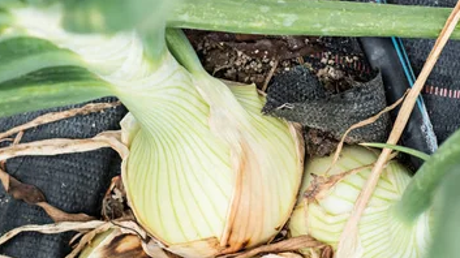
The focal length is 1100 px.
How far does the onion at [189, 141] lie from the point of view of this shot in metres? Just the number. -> 0.544
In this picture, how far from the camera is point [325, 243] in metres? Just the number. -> 0.583
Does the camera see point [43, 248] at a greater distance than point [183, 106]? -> Yes.
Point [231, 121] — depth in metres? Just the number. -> 0.548
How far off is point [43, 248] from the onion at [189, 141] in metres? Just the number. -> 0.156
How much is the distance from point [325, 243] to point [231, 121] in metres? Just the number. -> 0.086
